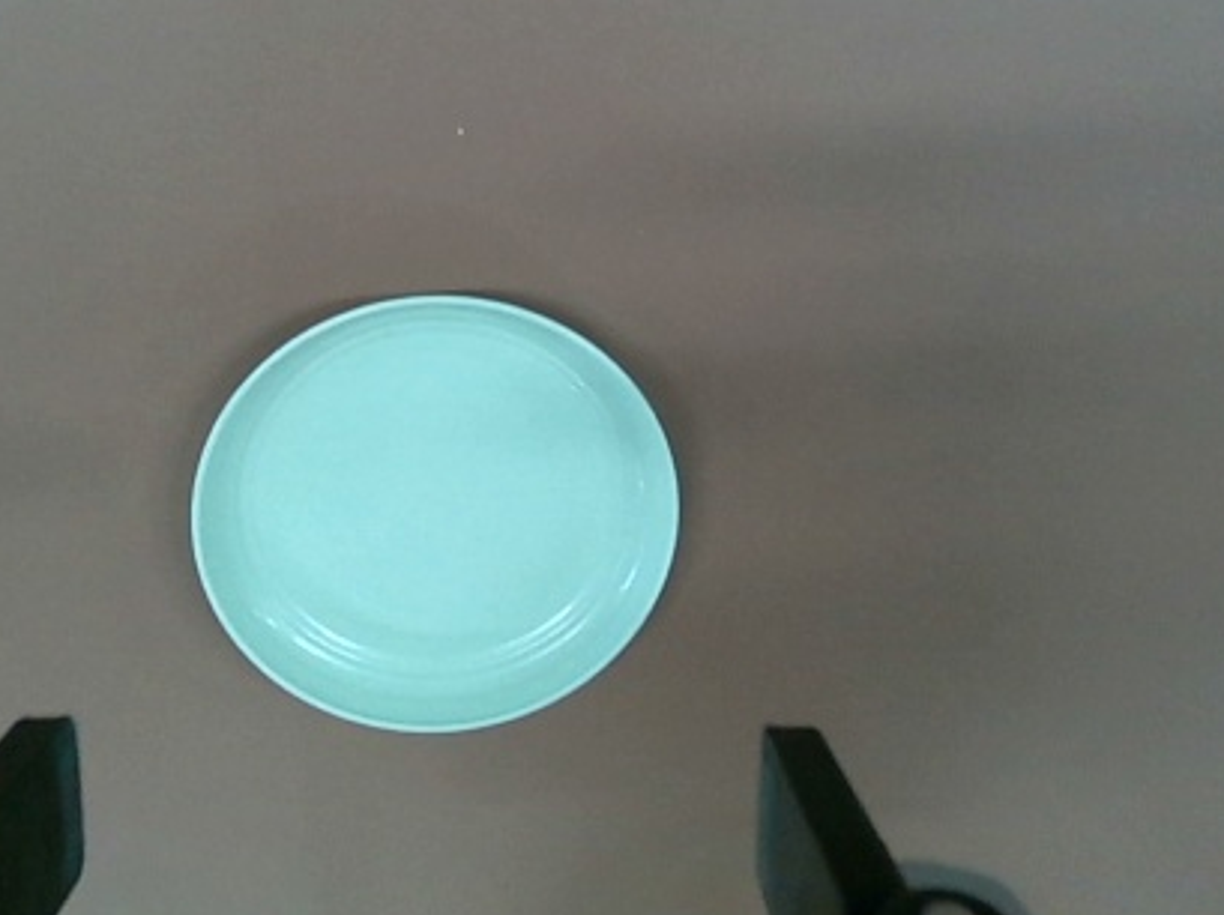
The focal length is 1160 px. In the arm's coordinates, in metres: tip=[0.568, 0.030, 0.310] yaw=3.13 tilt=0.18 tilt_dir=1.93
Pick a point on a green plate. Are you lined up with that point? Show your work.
Green plate: pixel (435, 488)
Going straight down, the gripper lands at: (418, 260)
Error right in the image: about 0.004 m
Error up in the image: about -0.100 m
Image right, in the arm's axes = (cos(yaw), sin(yaw)) = (cos(3.13), sin(3.13)) = (-1.000, 0.012)
Image up, in the arm's axes = (-sin(yaw), cos(yaw)) = (-0.012, -1.000)
Move = error right * image right + error up * image up = 0.004 * (-1.000, 0.012) + (-0.100) * (-0.012, -1.000) = (-0.003, 0.100) m
Target = tip + move = (0.568, 0.030) + (-0.003, 0.100) = (0.565, 0.130) m
Length of the move = sqrt((-0.003)^2 + 0.100^2) = 0.100 m
Lined up (within 0.02 m)? 0.100 >= 0.02, so no
